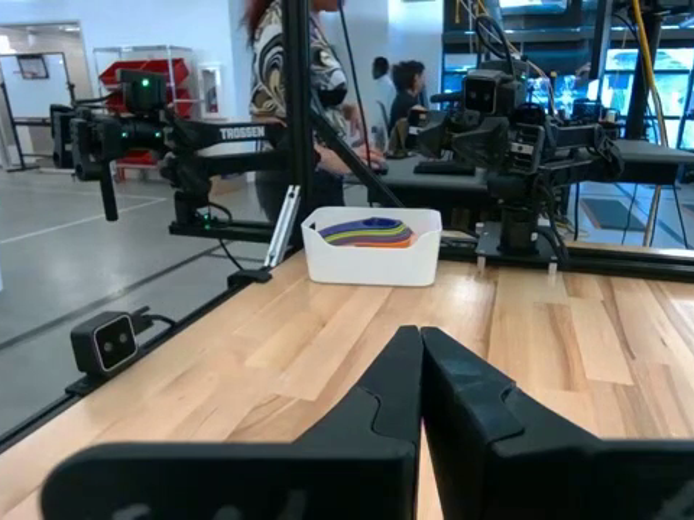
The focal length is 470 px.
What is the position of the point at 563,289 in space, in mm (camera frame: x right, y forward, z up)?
(299, 629, -41)

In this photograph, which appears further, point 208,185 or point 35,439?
point 208,185

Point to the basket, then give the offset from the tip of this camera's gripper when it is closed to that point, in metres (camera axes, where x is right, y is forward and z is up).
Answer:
[372,259], offset (0.018, 0.542, 0.020)

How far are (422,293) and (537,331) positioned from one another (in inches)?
6.39

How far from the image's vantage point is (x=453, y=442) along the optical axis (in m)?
0.076

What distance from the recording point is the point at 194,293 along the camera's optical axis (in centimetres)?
272.0

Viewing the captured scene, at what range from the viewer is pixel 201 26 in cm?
508.0

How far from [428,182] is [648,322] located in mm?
651

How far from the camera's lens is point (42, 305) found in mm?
2603

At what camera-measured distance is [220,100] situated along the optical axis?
5.285 metres

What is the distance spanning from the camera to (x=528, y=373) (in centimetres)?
43.8

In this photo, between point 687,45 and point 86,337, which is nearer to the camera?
point 86,337

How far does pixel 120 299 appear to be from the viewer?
2.651 meters

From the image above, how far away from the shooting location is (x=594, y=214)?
3752 mm

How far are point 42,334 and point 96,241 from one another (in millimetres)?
1555

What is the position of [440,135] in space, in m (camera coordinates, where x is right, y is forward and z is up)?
(0.116, 0.574, 0.154)

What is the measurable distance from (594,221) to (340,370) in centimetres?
365.5

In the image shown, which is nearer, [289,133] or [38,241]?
[289,133]
